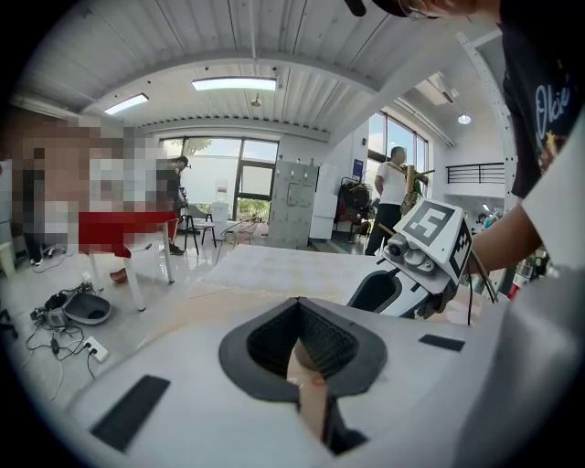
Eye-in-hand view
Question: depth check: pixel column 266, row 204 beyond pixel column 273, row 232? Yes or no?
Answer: Yes

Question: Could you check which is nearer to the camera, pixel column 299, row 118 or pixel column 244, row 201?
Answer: I'd say pixel column 299, row 118.

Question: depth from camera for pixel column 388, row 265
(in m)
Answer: It's about 0.17 metres away.

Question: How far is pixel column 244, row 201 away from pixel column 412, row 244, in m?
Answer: Looks like 3.67 metres.

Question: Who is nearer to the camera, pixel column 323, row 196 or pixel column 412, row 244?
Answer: Pixel column 412, row 244, by the look of it.

